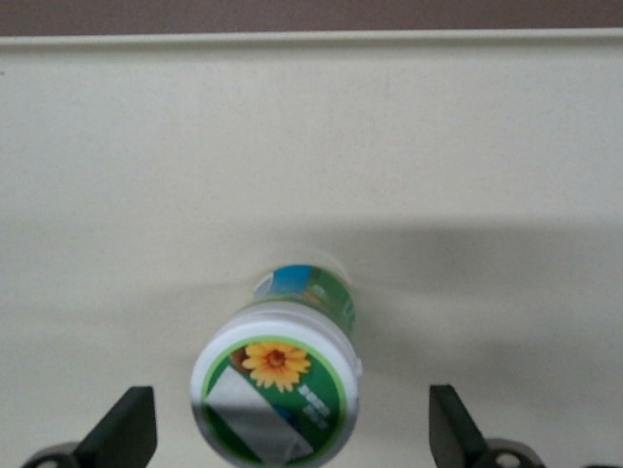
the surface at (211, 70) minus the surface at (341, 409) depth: 0.069 metres
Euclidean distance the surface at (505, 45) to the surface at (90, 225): 0.213 metres
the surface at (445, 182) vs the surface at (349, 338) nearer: the surface at (349, 338)
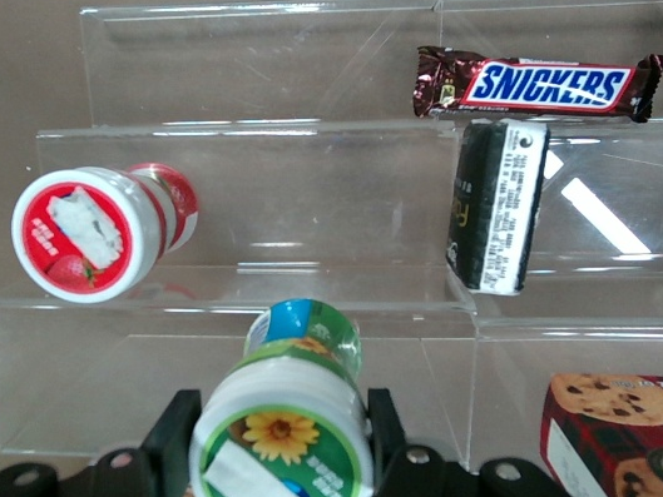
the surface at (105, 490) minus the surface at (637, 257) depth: -0.255 metres
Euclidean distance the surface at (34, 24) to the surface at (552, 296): 0.410 metres
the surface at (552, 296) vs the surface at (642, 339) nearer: the surface at (642, 339)
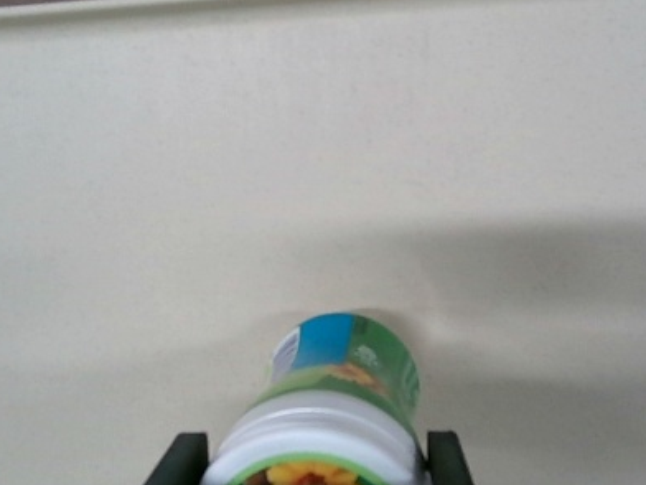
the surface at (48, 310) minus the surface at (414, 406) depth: 0.052 metres
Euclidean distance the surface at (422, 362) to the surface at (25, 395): 0.157 metres
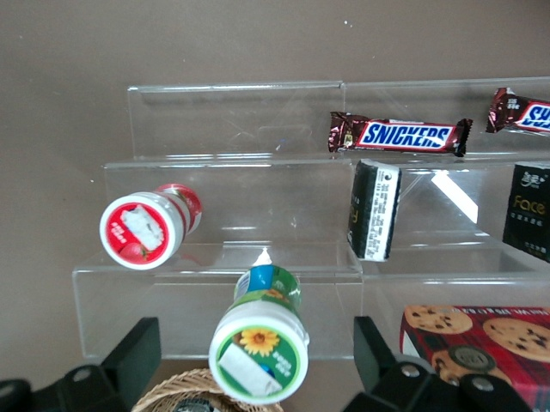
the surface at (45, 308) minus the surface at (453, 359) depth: 0.237 metres
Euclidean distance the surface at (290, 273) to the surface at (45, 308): 0.374 metres
